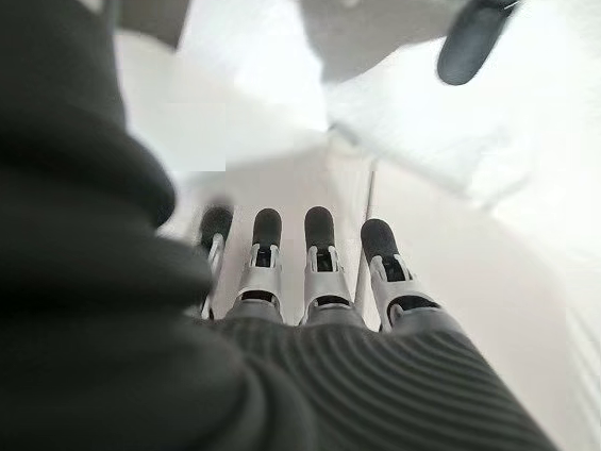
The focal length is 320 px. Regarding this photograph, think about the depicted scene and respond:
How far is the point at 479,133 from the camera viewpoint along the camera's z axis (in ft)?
1.686

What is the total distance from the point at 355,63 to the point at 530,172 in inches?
12.24

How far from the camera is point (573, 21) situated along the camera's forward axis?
1.465 feet

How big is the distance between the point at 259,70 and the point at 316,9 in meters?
0.125

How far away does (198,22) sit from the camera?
526mm

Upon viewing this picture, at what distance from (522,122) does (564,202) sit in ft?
0.457

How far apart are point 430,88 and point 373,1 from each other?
15.0 cm

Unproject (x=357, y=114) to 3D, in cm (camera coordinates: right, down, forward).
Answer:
(9.2, -18.2, 53.5)

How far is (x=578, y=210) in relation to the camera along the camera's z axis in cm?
52.3

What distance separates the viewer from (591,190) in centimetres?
51.0

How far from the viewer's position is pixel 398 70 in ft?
1.652

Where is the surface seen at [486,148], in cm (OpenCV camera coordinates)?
(28.0, -11.7, 51.9)

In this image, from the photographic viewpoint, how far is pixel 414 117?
0.522 m

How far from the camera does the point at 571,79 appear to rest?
469 mm

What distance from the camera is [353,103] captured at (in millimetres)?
531

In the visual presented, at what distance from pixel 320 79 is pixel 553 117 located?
0.337 meters

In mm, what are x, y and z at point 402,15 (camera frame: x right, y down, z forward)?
(144, -301, 475)

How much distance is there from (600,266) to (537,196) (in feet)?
0.499
